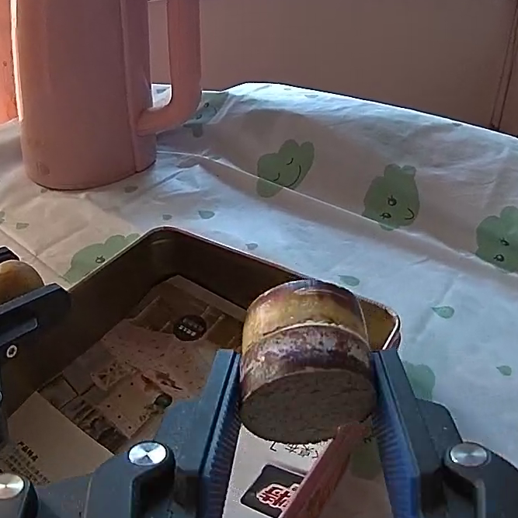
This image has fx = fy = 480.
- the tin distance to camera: 24.3 centimetres.
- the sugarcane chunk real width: 2.9 centimetres.
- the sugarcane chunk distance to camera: 9.6 centimetres.
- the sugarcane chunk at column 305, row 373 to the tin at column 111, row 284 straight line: 18.0 centimetres.
